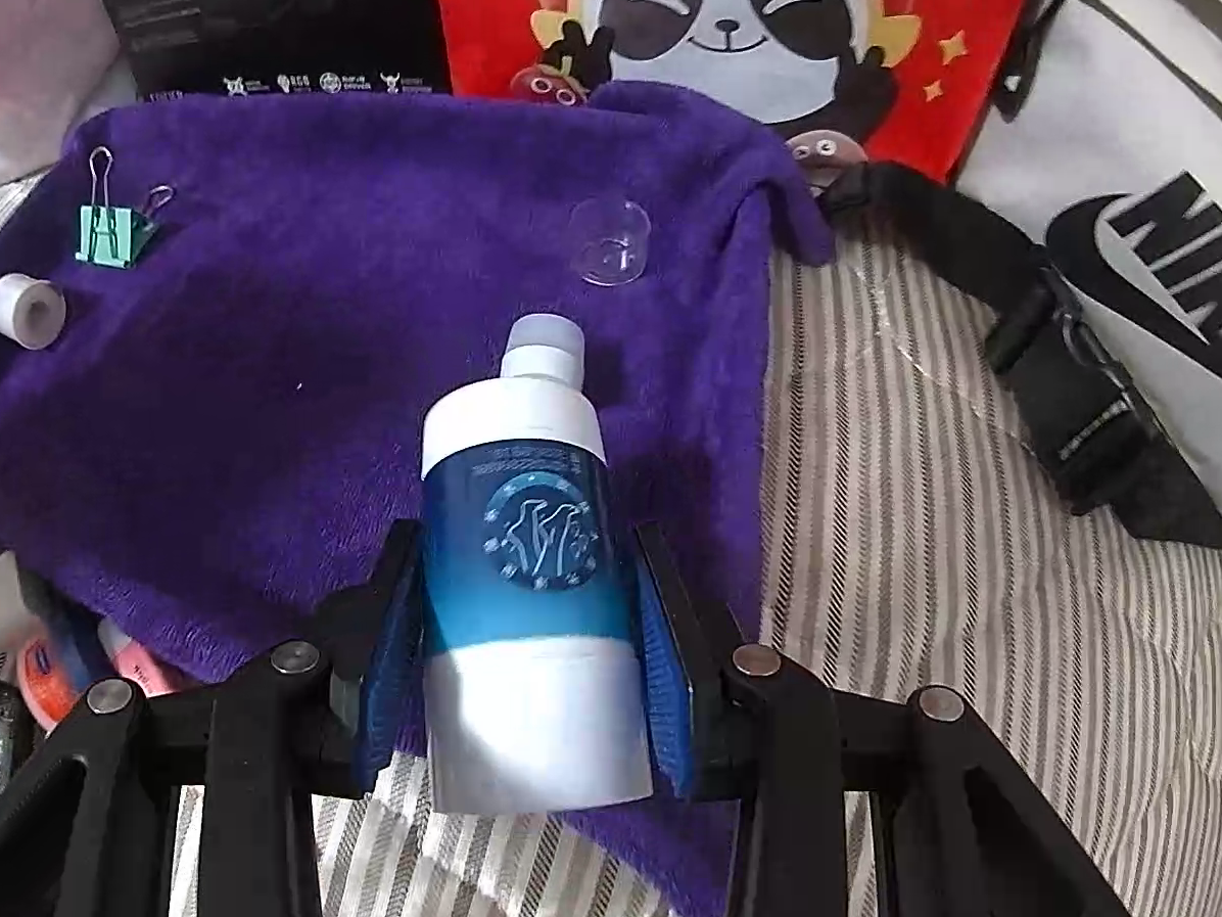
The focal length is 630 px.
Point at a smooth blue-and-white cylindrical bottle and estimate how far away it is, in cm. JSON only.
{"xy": [533, 687], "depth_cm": 8.5}
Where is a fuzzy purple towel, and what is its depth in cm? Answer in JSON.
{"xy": [204, 461], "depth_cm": 18.2}
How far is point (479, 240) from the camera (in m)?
0.226
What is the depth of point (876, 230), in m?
0.231
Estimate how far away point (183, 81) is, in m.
0.293
